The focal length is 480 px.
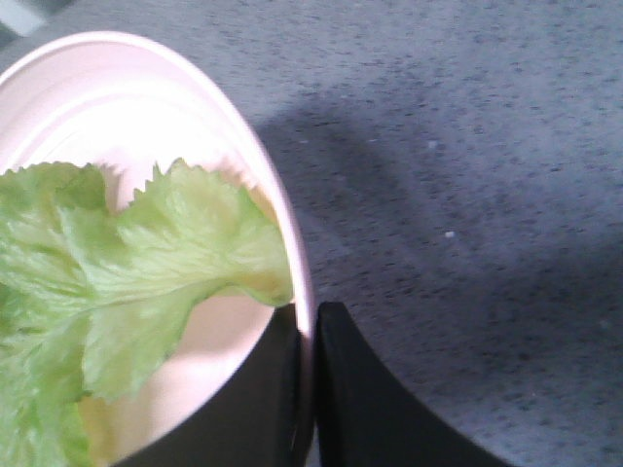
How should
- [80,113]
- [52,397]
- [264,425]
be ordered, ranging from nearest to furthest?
[264,425], [52,397], [80,113]

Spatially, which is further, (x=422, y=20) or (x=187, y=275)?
(x=422, y=20)

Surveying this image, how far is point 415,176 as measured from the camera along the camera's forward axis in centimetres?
24.2

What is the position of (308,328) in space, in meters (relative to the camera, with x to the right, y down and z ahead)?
(-0.001, 0.024, 0.104)

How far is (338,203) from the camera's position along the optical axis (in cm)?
25.5

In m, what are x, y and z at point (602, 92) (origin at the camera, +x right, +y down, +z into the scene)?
(0.131, -0.057, 0.218)

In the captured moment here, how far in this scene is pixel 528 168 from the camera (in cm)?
21.6

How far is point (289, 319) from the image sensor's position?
0.343 ft

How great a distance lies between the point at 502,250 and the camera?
210 mm

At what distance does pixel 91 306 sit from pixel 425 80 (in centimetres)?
19.3

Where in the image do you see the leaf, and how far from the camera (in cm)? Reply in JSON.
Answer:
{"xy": [145, 283], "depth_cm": 15.1}

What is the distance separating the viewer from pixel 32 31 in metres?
0.48

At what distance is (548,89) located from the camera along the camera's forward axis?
8.90 inches

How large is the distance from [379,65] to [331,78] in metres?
0.03

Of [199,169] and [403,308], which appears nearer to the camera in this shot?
[199,169]

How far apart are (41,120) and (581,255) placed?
221mm

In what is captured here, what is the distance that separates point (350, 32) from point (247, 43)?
76 millimetres

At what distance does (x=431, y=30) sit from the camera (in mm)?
269
